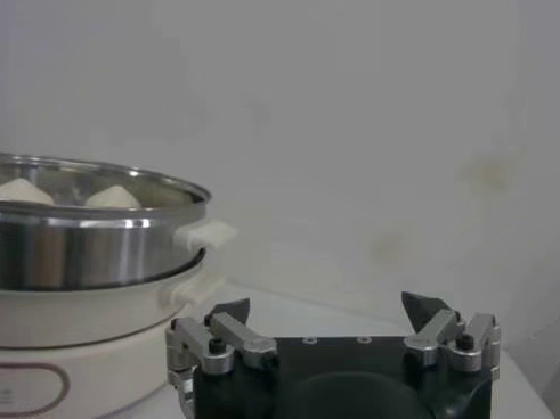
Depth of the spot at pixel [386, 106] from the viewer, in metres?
0.657 m
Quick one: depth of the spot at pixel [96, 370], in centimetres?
36.6 cm
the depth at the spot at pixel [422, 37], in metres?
0.629 m
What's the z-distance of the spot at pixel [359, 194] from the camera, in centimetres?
69.1 cm
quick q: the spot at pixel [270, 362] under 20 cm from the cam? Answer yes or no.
Yes
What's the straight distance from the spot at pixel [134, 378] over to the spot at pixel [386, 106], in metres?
0.558 m
